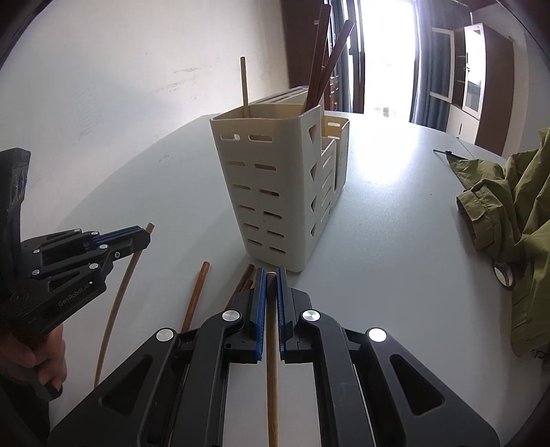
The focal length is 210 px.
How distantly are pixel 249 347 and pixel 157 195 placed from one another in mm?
427

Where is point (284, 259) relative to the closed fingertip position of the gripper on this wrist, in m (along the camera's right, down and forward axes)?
(0.010, -0.001, 0.098)

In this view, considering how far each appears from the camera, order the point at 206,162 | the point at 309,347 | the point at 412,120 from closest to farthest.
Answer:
the point at 309,347 < the point at 206,162 < the point at 412,120

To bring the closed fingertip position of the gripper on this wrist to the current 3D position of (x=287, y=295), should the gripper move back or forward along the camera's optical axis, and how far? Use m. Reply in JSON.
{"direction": "back", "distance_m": 0.038}

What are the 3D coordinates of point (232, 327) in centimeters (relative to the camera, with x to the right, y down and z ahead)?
(-1.6, 3.8, 7.1)

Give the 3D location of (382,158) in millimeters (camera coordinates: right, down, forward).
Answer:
(243, -154, 417)

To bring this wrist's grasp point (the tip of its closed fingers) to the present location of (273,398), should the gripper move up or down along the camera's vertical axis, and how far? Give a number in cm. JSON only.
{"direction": "down", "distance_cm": 10.9}

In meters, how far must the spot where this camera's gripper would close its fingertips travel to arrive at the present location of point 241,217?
0.10

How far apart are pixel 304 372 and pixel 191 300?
0.468ft

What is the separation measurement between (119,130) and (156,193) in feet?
1.63

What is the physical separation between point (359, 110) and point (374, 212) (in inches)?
122.18

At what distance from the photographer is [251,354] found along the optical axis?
0.212ft

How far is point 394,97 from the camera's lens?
2287 millimetres

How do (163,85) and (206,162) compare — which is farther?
(163,85)

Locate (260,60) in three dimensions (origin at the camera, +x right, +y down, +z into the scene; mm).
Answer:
(-116, -1329, 1301)

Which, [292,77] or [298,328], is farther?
[292,77]

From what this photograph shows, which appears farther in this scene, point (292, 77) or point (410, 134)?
point (292, 77)

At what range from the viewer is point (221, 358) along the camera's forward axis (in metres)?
0.06

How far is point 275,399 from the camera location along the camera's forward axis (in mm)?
135

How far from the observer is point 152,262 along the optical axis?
0.871 ft

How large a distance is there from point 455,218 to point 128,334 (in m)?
0.51

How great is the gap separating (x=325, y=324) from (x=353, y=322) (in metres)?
0.14

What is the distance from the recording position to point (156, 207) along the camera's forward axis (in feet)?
1.20

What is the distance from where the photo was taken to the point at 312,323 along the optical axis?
7.3 centimetres

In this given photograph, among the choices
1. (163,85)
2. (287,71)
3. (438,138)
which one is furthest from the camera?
(287,71)

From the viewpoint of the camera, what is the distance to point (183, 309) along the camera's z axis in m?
0.21

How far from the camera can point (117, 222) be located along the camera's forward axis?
13.70 inches
